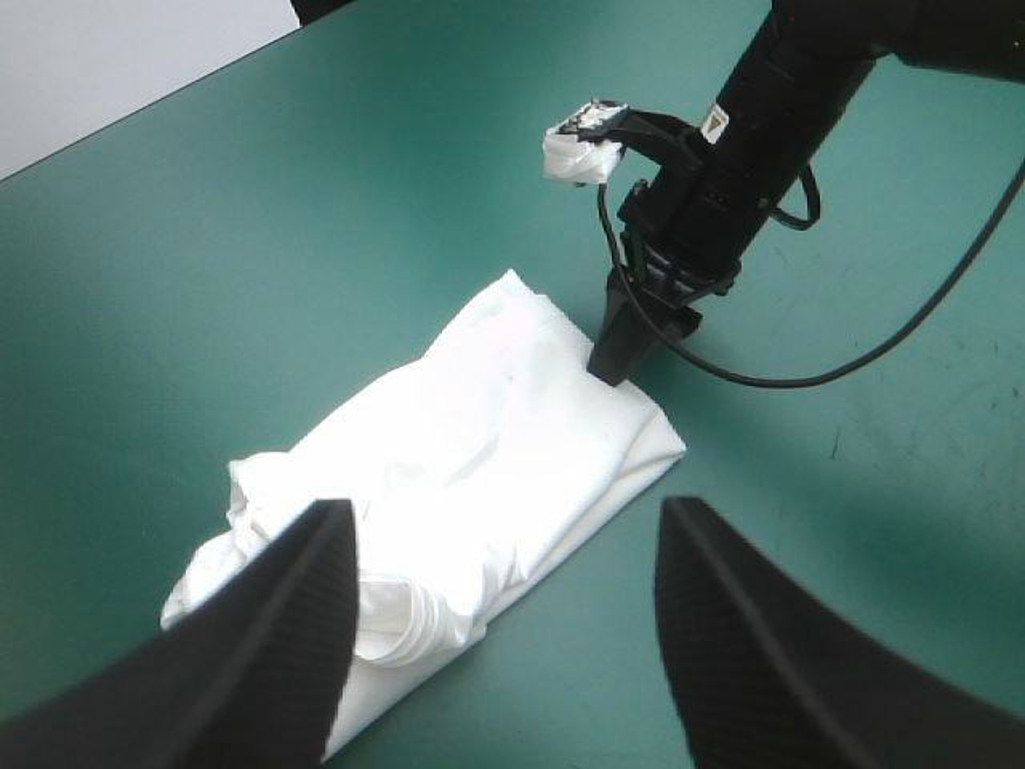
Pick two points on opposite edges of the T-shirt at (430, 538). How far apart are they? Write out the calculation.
Real span ≈ 15.3 cm
Opposite edges: (324, 420), (499, 614)
Span in the image = √((499 − 324)² + (614 − 420)²) = 261 px
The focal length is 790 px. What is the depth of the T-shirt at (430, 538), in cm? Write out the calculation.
Depth = focal length × real span ÷ span in the image = 790 × 15.3 ÷ 261 = 46.3 cm
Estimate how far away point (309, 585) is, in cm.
9.3
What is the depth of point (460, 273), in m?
0.541
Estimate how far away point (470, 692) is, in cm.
41.5
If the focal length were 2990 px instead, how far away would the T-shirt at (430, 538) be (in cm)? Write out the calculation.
Depth = focal length × real span ÷ span in the image = 2990 × 15.3 ÷ 261 = 175.3 cm
